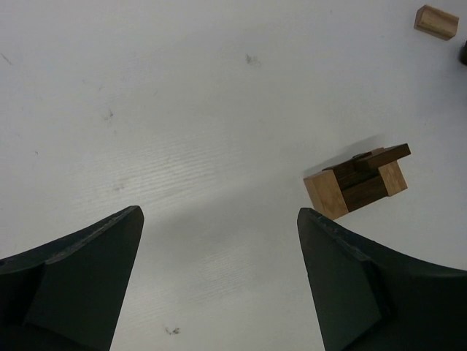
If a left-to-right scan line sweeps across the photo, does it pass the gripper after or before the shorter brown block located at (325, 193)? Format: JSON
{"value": "before"}

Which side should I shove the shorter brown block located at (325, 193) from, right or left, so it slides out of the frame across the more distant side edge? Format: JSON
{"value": "right"}

